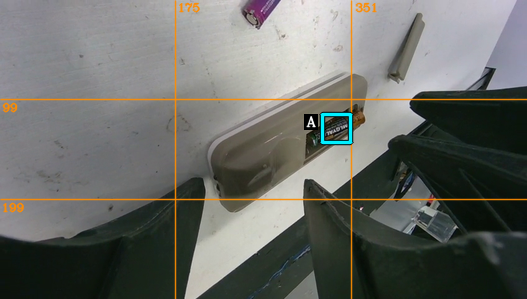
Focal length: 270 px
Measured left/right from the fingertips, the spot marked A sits 2.2 inches to the right.
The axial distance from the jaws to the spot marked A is 1.8 inches.
